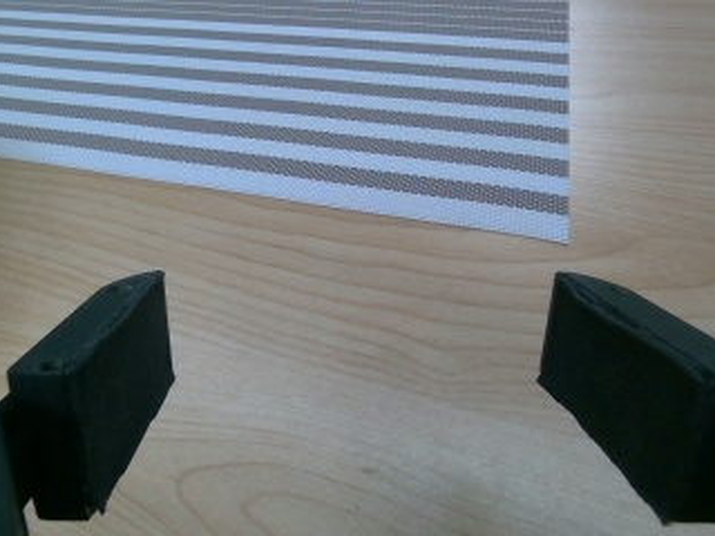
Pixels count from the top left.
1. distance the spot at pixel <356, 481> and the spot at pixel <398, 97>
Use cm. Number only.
18.8
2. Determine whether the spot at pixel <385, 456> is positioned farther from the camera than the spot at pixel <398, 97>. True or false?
false
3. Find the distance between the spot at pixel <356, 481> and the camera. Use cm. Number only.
13.7
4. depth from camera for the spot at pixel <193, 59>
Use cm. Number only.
28.5
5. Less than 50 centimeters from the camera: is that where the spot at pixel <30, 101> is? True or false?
true
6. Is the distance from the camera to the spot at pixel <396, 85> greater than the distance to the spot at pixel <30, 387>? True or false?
true
